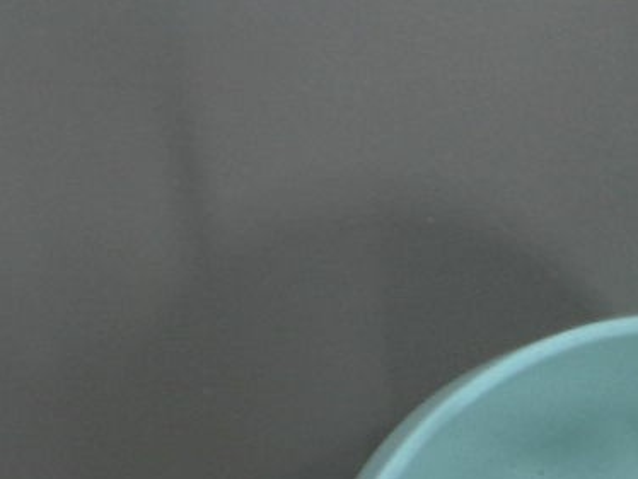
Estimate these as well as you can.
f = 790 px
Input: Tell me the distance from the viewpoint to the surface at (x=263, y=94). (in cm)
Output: 19.0
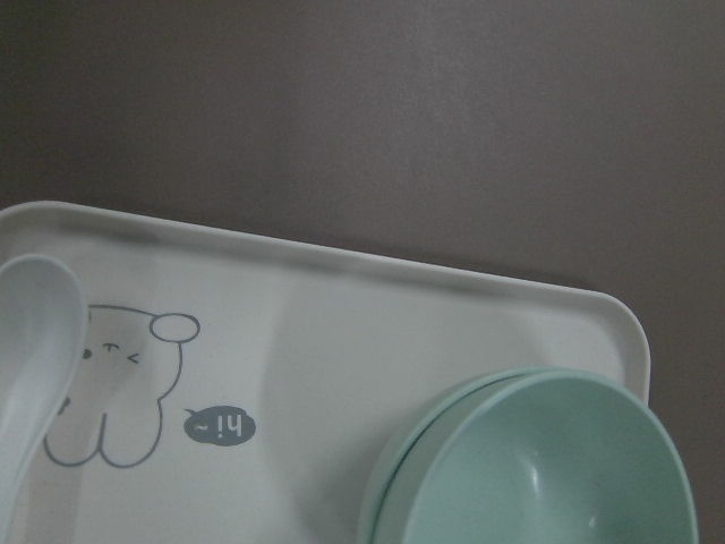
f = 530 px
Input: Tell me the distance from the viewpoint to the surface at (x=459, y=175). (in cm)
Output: 25.8
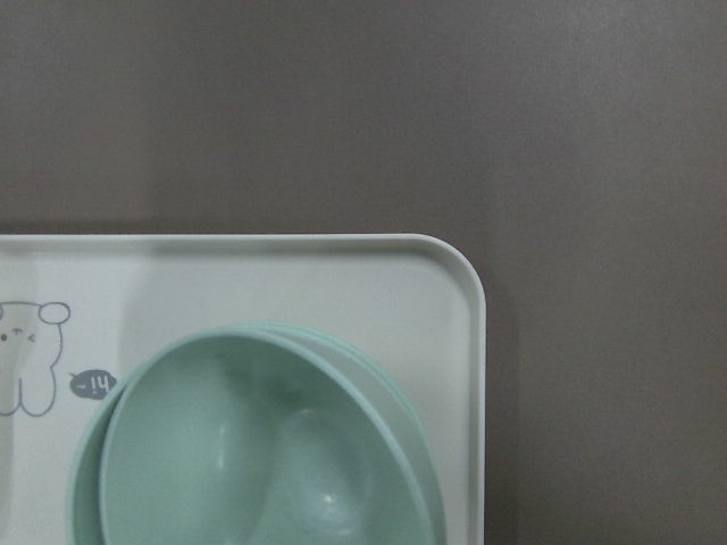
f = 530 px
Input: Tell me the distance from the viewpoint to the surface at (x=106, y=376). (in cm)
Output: 27.8
